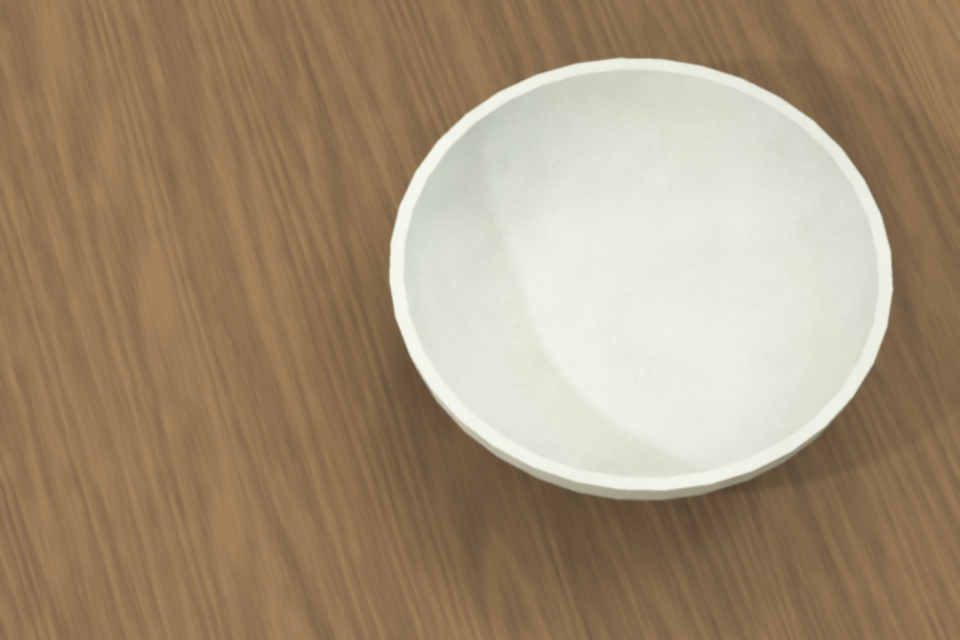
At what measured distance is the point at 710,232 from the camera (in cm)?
77.7

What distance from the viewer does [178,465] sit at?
751 mm

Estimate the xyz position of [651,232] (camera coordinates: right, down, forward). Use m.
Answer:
(0.041, -0.021, 0.779)

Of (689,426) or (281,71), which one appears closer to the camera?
(689,426)

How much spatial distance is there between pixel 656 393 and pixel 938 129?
0.10 metres

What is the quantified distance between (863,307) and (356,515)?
0.410 ft

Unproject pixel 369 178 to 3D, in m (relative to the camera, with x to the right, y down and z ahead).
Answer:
(-0.027, -0.034, 0.791)

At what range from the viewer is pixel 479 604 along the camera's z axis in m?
0.73

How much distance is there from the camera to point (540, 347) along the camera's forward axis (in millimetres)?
763

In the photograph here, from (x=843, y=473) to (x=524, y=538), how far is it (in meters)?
0.07

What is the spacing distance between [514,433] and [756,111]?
96mm

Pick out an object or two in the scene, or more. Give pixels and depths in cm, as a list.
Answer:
- bowl (640, 278): 77.2 cm

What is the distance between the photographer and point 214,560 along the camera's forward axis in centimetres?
73.9

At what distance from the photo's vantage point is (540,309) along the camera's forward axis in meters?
0.77

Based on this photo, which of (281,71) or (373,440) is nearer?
(373,440)

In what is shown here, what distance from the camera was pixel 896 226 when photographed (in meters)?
0.79

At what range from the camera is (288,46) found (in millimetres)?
810
